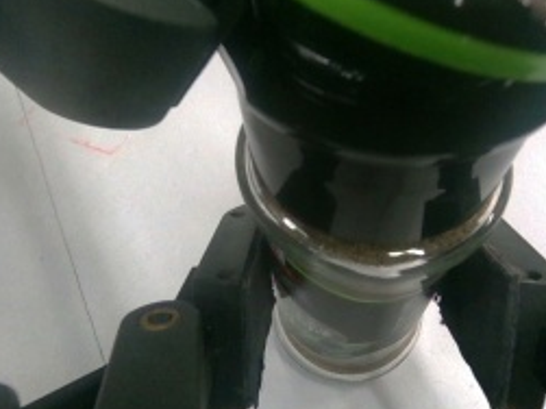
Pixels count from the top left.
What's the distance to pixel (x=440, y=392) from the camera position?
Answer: 0.123m
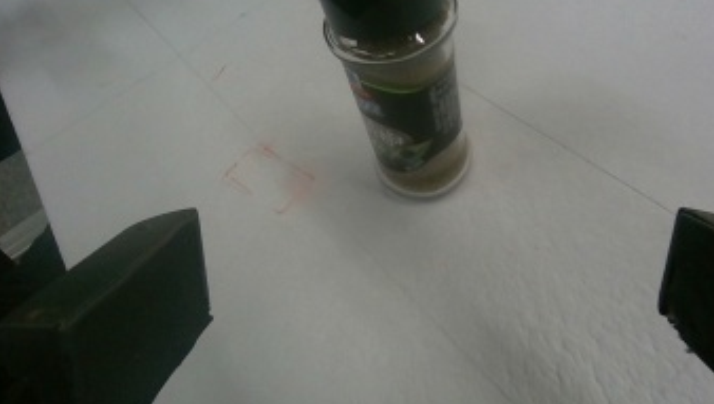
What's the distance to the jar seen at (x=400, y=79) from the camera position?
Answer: 0.138m
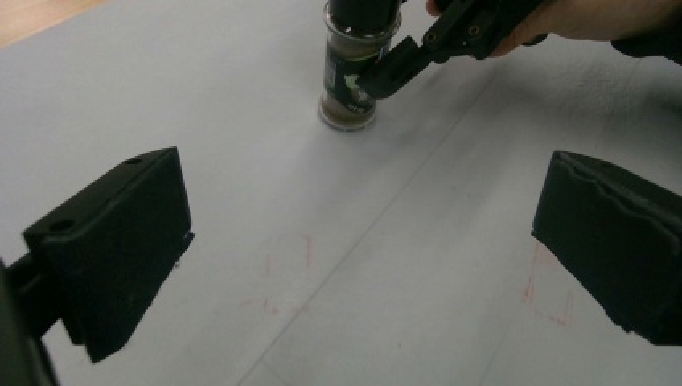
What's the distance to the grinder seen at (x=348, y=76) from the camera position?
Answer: 0.203m
